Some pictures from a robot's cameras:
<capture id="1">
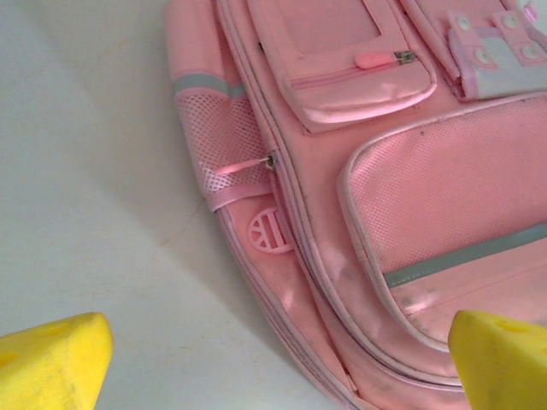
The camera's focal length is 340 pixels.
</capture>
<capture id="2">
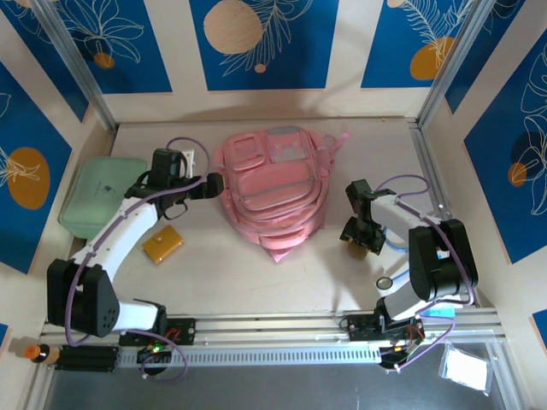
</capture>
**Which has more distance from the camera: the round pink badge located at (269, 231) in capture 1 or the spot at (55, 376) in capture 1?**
The round pink badge located at (269, 231) in capture 1.

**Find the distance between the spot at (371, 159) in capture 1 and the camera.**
About 8.5 in.

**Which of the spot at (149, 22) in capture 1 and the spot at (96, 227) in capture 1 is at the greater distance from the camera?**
The spot at (149, 22) in capture 1.

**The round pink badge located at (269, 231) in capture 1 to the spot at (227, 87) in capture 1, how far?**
About 4.4 in.

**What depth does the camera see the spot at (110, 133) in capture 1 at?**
About 9.8 in.

